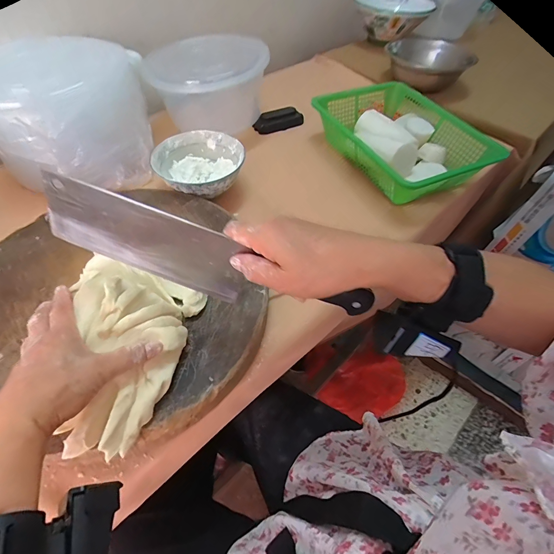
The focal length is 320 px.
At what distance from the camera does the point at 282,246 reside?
0.772 feet

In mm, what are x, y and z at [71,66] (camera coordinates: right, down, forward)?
(-295, -302, 460)

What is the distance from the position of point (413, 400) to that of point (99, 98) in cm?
112.3

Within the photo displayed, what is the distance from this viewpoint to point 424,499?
0.298 meters

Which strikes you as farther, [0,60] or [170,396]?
[0,60]

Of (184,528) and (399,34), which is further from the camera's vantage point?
(399,34)

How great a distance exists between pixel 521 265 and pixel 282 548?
0.348 metres

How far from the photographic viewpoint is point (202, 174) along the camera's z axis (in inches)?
21.91

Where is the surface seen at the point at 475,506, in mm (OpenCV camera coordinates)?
(128, 149, 207)

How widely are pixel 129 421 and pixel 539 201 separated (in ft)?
2.427

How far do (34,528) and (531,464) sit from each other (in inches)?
11.76

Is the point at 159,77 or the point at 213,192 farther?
the point at 159,77

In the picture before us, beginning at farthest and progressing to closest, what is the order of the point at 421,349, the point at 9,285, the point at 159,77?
1. the point at 159,77
2. the point at 9,285
3. the point at 421,349

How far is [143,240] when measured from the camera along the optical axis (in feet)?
0.938

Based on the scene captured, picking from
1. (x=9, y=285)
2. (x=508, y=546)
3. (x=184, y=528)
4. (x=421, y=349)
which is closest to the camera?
(x=508, y=546)

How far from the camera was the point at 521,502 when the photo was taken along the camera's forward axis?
0.642ft

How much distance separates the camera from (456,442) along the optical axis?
0.971 metres

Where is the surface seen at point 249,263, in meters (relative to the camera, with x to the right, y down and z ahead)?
(-0.022, -0.011, 0.258)

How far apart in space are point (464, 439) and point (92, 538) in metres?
1.090

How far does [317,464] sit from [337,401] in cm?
63.3

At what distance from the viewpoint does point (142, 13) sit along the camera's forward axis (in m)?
0.925

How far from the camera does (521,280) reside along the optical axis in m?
0.254

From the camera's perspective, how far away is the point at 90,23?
933 mm
